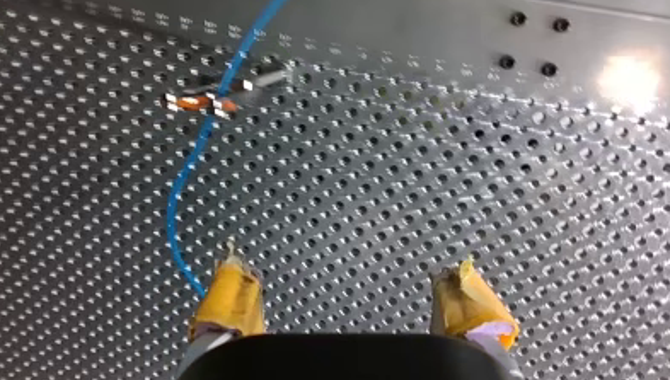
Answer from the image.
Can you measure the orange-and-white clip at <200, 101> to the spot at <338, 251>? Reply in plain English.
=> The estimated distance from the spot at <338, 251> to the orange-and-white clip at <200, 101> is 22.6 cm.
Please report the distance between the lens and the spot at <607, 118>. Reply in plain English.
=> From where the picture was taken, the spot at <607, 118> is about 37.9 cm away.
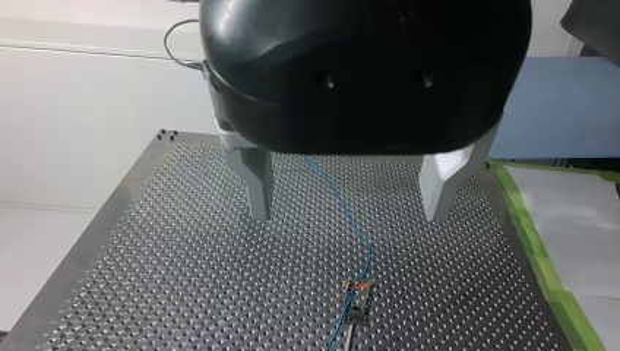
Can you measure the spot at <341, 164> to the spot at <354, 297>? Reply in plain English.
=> The estimated distance from the spot at <354, 297> to the spot at <341, 164> is 56.4 cm.
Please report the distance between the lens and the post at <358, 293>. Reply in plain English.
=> From where the picture was taken, the post at <358, 293> is about 50.1 cm away.
